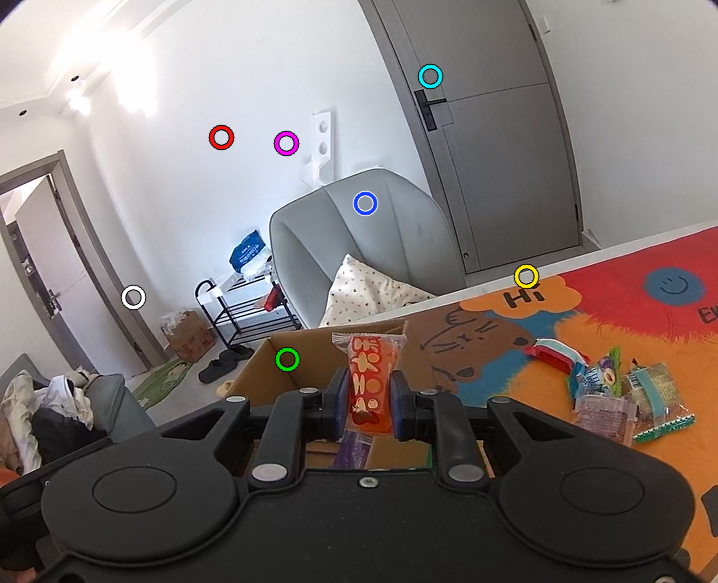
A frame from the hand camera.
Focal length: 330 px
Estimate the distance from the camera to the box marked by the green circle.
33.8 cm
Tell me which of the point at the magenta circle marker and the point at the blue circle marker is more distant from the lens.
the point at the magenta circle marker
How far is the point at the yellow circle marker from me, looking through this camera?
44.5 cm
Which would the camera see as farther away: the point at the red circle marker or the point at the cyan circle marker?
the point at the red circle marker
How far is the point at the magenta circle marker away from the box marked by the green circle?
166.5 cm
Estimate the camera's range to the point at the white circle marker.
218.6 cm
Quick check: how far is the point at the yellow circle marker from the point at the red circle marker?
189.0 cm
